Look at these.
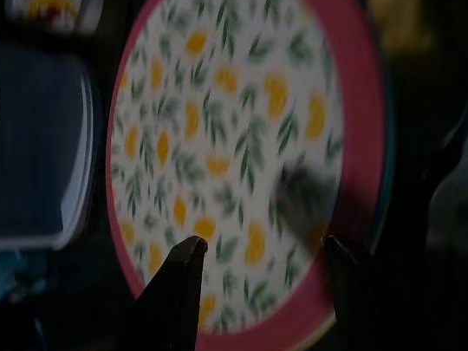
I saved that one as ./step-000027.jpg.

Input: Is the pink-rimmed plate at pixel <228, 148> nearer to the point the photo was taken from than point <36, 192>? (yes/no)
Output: yes
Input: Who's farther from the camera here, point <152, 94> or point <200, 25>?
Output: point <152, 94>
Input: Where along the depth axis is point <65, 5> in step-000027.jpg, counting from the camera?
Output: ~372 mm
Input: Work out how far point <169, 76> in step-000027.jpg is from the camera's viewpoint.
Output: ~206 mm
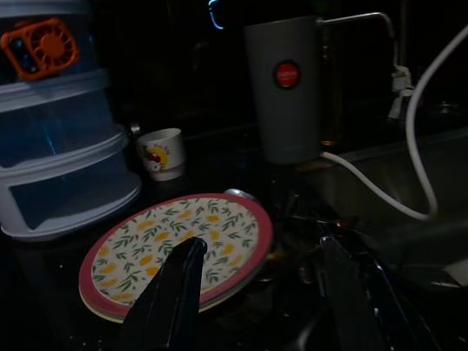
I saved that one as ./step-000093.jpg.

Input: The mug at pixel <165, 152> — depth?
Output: ~636 mm
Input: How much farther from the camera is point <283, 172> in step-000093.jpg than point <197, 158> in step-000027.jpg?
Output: 410 mm
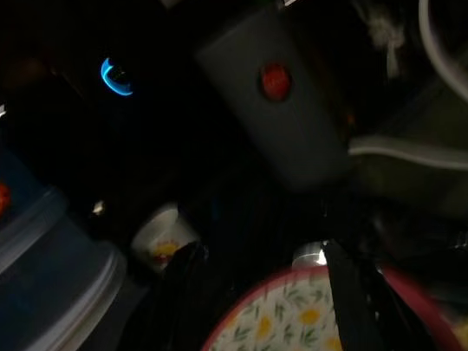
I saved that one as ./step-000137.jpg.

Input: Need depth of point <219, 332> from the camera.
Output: ~289 mm
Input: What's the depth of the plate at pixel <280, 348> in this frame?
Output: ~254 mm
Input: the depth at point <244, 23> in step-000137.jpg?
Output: ~401 mm
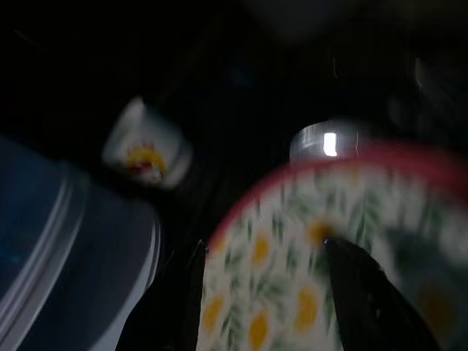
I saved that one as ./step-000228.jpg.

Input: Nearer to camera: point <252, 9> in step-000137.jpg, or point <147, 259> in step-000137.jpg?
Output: point <252, 9> in step-000137.jpg
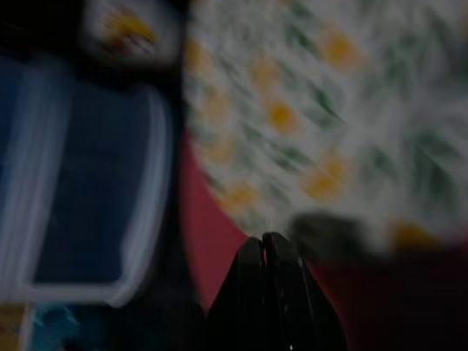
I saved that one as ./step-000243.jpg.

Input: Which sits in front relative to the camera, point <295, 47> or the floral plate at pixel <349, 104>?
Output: the floral plate at pixel <349, 104>
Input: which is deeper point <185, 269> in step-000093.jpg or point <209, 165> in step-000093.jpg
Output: point <209, 165> in step-000093.jpg
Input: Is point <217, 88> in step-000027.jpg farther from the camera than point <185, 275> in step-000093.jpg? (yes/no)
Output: yes
